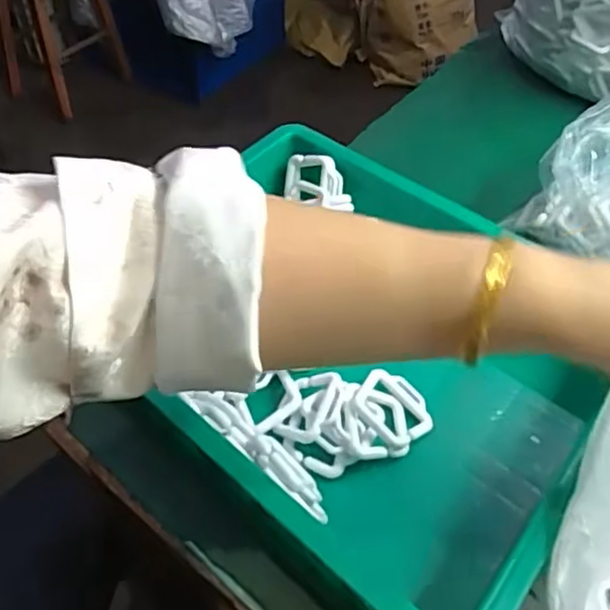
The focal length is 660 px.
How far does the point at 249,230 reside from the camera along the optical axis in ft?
0.908

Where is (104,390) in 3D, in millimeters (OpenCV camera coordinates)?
(-89, 35, 301)

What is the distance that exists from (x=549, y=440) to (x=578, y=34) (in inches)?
18.06

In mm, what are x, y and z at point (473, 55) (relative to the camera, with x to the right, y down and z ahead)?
(229, -342, 851)

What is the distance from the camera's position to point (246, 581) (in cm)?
42.9

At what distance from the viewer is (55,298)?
0.857 feet

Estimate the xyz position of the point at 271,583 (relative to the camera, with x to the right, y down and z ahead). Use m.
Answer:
(-0.020, 0.160, 0.426)

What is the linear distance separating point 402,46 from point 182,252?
6.884 ft

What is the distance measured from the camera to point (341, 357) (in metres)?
0.313

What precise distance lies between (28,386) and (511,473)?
12.69 inches

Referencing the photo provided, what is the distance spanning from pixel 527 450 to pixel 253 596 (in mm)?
203

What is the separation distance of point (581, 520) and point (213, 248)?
22.5 cm

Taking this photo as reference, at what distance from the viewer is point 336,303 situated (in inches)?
11.49

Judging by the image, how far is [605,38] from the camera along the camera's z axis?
2.175 ft

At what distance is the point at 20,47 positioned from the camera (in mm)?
2233

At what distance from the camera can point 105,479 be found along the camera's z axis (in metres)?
0.470

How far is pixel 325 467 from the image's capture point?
460mm
